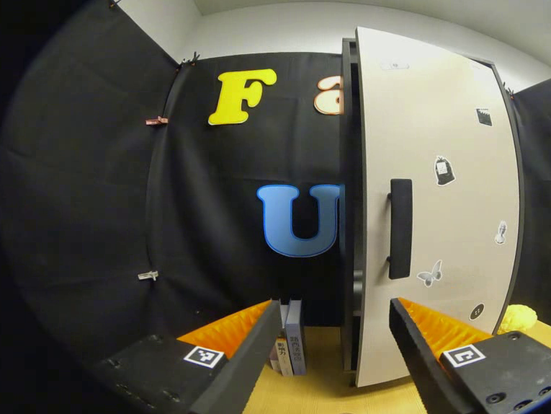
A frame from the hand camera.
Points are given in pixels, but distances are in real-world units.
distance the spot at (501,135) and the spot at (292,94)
About 30.6 inches.
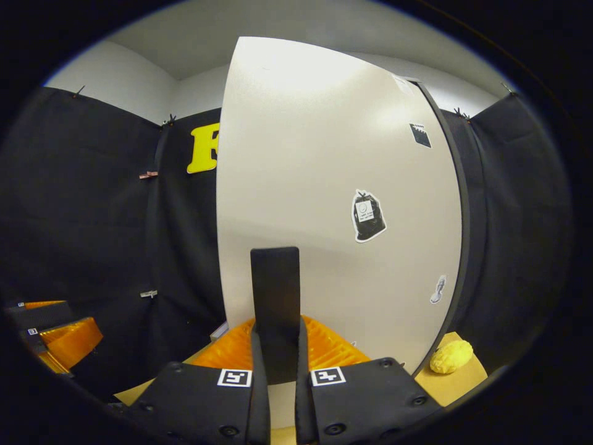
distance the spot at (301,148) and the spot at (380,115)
About 3.5 inches.
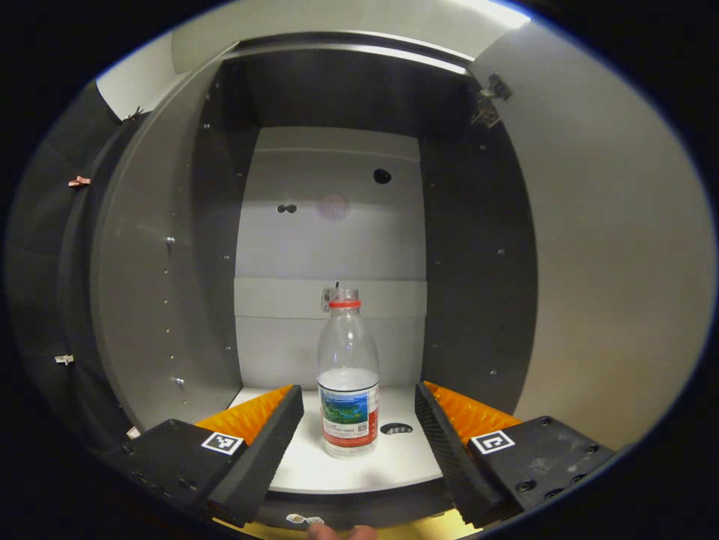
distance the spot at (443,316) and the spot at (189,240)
About 14.8 inches.
